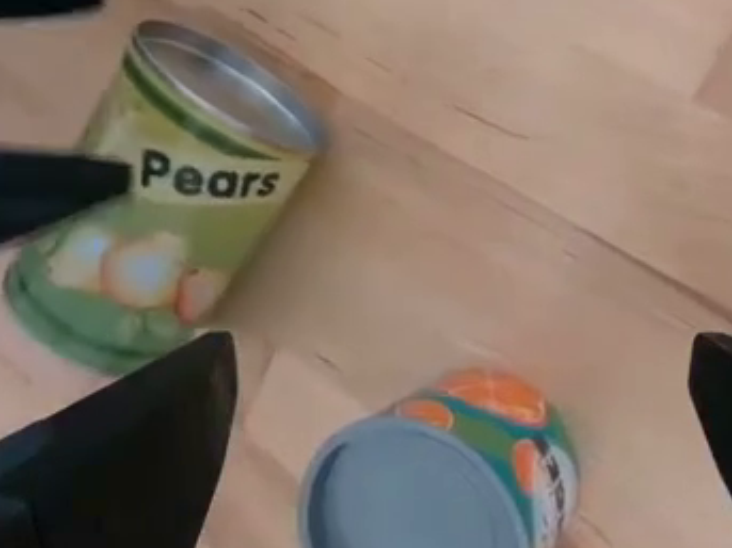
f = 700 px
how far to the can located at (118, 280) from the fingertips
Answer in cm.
about 13.2 cm
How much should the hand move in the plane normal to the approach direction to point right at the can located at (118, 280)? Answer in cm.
9.5 cm left / 2.6 cm down
